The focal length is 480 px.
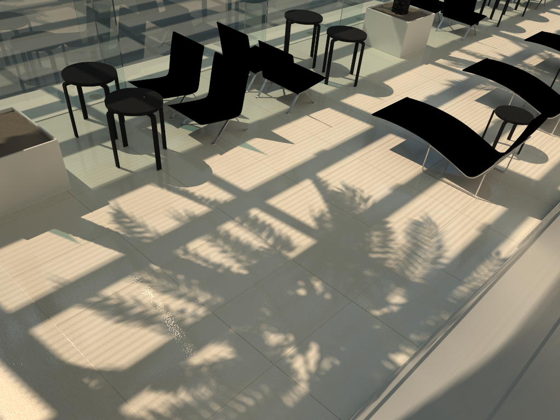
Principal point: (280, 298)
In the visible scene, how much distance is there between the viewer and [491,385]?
0.36 m

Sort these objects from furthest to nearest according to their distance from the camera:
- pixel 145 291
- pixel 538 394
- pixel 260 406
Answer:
pixel 145 291 > pixel 260 406 > pixel 538 394

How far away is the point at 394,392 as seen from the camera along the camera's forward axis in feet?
4.95

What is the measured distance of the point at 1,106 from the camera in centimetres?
623

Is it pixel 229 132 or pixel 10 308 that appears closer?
pixel 10 308

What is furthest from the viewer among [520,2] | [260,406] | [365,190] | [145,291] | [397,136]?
[520,2]

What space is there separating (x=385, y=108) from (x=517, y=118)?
1897 millimetres

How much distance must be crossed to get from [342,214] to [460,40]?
744 cm

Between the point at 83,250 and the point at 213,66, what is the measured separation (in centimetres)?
349

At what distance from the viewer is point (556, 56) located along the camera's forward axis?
10.4 metres

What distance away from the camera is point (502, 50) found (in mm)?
10351

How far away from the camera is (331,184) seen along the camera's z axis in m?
6.22

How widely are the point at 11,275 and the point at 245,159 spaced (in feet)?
10.7

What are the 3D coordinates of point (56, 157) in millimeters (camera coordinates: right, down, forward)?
(-2490, -1577, 5315)

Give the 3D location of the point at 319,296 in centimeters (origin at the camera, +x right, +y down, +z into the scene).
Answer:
(39, -2, 482)

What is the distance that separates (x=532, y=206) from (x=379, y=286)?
9.27ft

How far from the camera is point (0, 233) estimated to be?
199 inches

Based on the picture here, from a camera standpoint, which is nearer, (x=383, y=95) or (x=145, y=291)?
(x=145, y=291)

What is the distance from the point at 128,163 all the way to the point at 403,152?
3.87 m

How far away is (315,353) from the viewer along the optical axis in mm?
4327

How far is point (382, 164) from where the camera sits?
6.67m

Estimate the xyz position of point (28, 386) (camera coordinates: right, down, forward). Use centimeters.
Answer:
(-203, 71, 385)

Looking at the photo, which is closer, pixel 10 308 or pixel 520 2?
pixel 10 308
